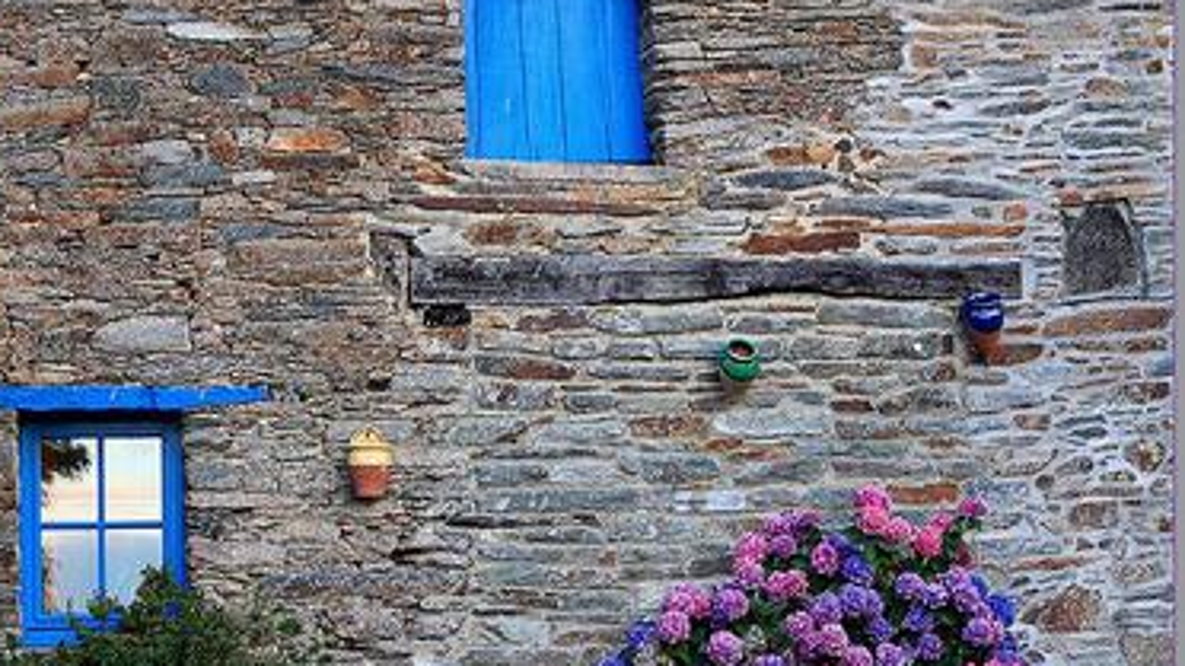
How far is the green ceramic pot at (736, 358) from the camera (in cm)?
921.1
